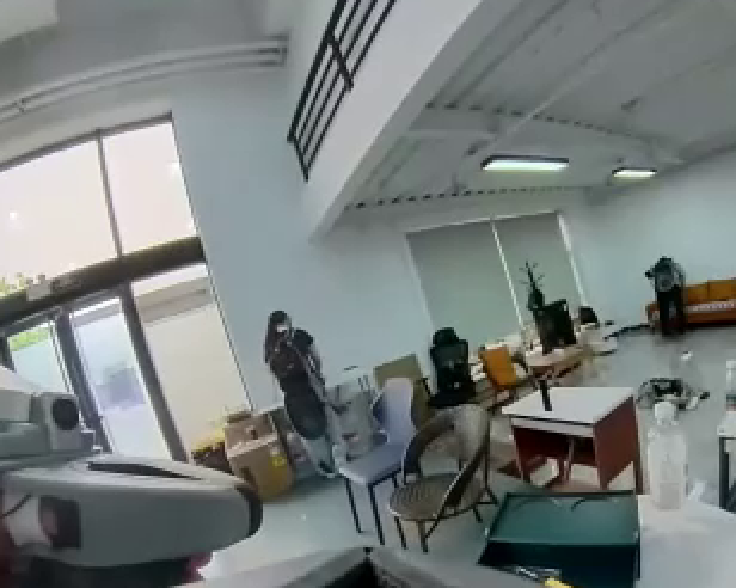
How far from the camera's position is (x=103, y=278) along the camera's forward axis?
356.1 cm

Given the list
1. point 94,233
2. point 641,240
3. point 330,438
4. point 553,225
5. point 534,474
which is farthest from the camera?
point 553,225

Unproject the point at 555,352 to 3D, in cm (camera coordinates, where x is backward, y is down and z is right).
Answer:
(-459.5, 72.8, 258.9)

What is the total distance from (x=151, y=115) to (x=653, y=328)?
7.583 metres

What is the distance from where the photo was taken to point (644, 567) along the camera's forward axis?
14.60 inches

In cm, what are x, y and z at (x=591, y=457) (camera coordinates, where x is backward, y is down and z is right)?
(-157.3, 81.3, 118.7)

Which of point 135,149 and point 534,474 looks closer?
point 534,474

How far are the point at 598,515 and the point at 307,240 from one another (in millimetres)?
4061

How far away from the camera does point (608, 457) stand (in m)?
1.407

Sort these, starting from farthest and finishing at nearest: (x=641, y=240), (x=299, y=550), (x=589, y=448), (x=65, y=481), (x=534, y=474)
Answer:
(x=641, y=240)
(x=534, y=474)
(x=299, y=550)
(x=589, y=448)
(x=65, y=481)

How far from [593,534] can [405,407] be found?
1536 mm

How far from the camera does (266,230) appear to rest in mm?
4105

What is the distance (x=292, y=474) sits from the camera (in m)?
3.133

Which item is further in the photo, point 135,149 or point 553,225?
point 553,225

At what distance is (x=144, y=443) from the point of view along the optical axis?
3470 millimetres

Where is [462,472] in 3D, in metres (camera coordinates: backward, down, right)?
(-1.150, 0.623, 0.340)

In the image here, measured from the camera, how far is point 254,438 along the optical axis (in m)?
3.258

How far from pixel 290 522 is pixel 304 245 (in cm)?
295.4

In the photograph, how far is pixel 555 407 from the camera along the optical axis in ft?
5.603

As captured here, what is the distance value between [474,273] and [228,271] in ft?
10.748

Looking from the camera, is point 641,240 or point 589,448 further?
point 641,240

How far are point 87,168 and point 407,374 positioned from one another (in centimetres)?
462.7

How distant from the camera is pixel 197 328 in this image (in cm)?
391.4
